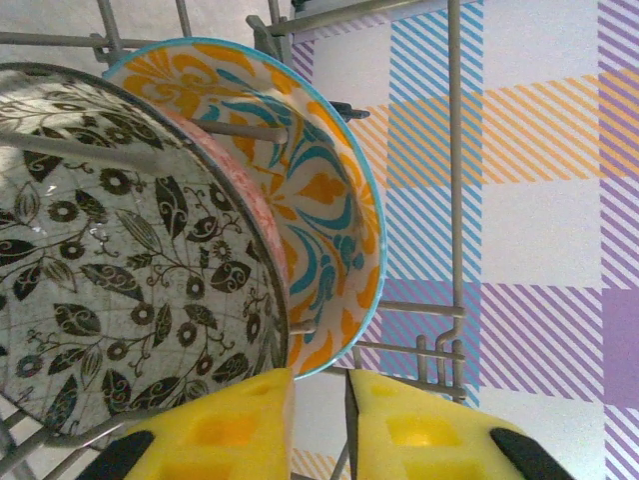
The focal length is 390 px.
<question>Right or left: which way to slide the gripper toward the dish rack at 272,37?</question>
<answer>left</answer>
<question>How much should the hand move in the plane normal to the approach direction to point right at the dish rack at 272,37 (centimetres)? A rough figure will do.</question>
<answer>2 to the left / 8 up</answer>
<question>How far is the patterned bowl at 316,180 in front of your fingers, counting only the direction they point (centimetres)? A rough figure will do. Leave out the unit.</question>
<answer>8</answer>
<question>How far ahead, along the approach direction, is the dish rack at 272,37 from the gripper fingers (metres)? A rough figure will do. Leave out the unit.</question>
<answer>0.14</answer>
